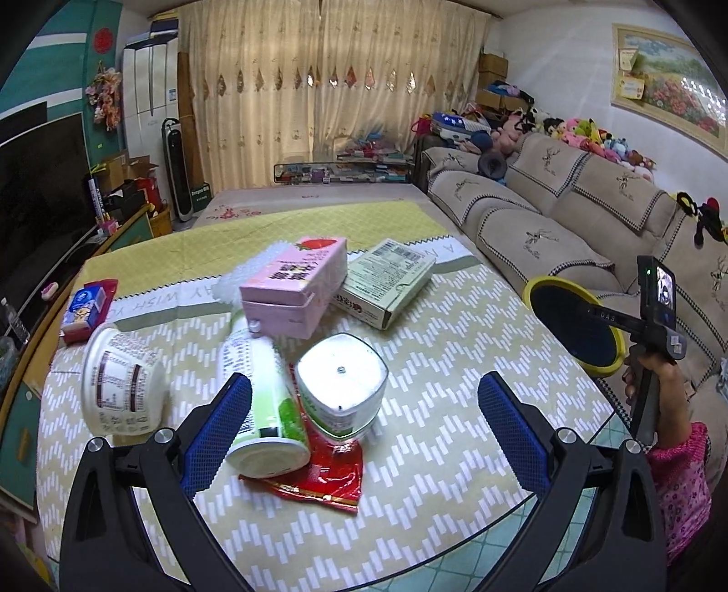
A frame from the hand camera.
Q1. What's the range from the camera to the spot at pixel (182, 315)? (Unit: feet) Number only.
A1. 0.9

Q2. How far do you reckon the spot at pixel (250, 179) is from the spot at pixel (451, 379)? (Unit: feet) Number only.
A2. 9.7

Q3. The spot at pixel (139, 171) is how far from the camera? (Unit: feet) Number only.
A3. 5.0

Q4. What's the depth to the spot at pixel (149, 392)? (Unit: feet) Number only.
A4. 0.5

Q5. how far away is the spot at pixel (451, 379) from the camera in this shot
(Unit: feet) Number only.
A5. 0.8

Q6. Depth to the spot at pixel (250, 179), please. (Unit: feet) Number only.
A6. 8.5

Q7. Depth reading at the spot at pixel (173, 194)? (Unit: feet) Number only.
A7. 6.4

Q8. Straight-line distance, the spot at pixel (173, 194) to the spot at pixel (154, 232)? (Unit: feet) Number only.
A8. 1.4

